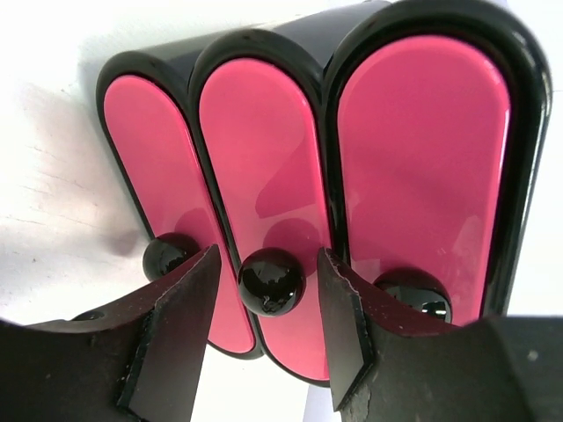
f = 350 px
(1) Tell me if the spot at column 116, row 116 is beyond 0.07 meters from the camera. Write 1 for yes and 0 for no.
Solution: 1
